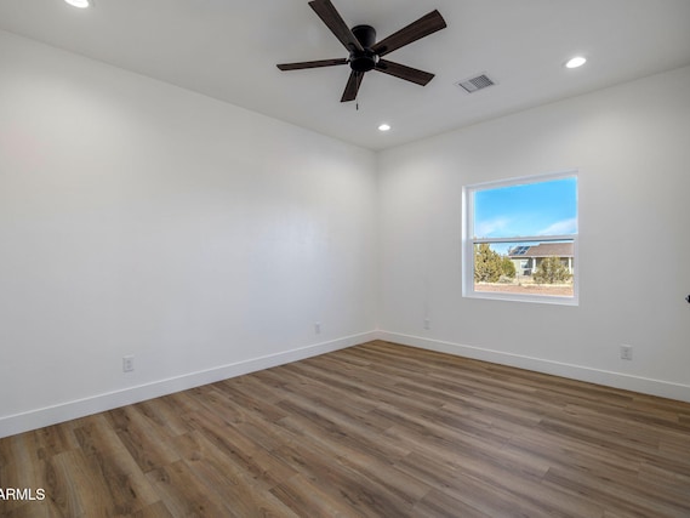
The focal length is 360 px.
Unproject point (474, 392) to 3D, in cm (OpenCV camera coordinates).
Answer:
(117, 120, 320)

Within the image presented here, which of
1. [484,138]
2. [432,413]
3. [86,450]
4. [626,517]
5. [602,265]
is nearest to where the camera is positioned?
[626,517]

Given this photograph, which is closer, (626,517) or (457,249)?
(626,517)

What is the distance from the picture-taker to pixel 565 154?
3574 mm

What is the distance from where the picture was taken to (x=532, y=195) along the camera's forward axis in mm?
3924

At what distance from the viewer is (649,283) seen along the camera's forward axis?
3.14 m

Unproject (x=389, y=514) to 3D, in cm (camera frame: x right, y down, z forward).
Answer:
(21, 122, 170)

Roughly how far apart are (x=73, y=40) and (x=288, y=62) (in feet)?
5.11

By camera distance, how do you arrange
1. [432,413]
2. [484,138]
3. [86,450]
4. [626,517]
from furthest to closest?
[484,138], [432,413], [86,450], [626,517]

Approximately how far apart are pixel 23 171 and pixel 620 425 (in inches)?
184

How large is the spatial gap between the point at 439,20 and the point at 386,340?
4069 mm

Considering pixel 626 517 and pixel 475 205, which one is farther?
pixel 475 205

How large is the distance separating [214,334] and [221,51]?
252 centimetres

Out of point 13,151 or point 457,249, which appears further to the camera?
point 457,249

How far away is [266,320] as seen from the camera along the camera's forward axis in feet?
13.1

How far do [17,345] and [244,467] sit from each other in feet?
6.28

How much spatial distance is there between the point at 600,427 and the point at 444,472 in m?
1.34

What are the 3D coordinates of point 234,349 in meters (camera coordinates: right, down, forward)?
(-1.15, 0.95, 3.73)

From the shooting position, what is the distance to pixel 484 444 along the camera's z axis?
2.31 metres

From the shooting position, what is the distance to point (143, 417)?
277 centimetres

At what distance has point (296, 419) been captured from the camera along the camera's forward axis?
272 cm

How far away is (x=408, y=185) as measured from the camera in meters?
4.93

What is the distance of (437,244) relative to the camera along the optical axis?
15.1 ft
